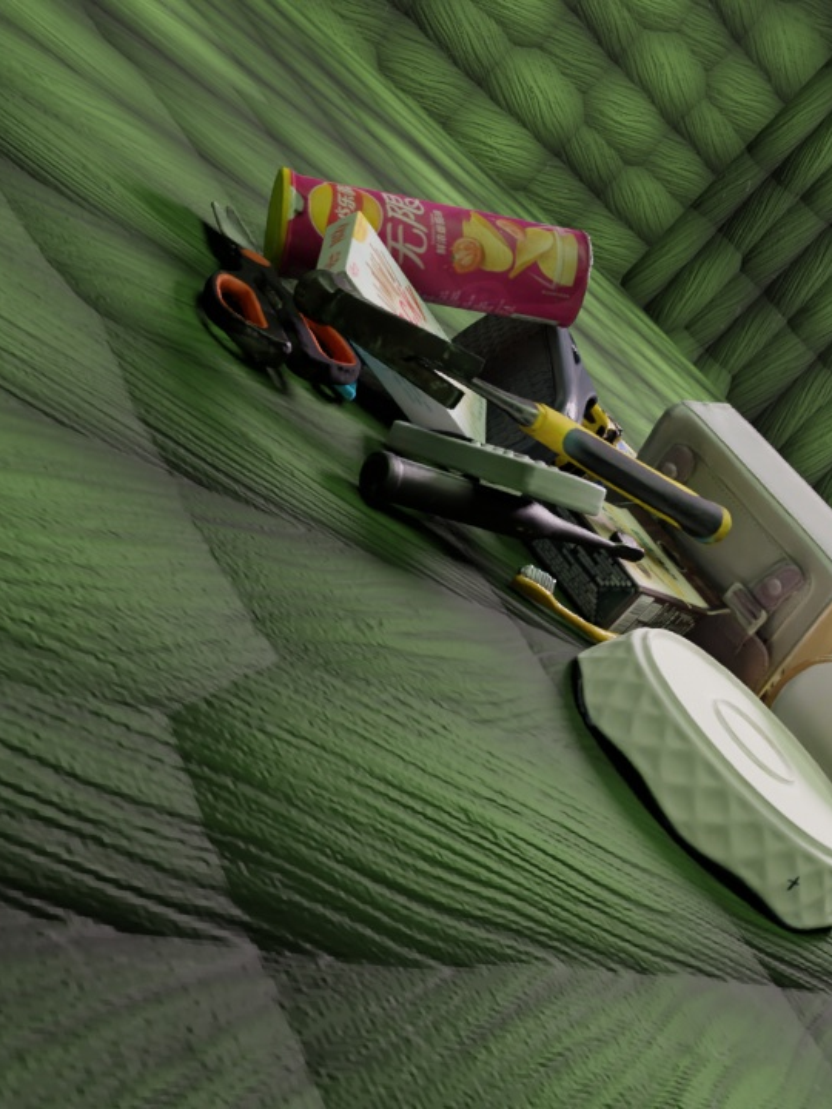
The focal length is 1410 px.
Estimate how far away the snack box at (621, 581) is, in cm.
94.6
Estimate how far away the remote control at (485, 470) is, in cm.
80.6
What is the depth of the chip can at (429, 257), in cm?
95.2
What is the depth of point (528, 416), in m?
0.83
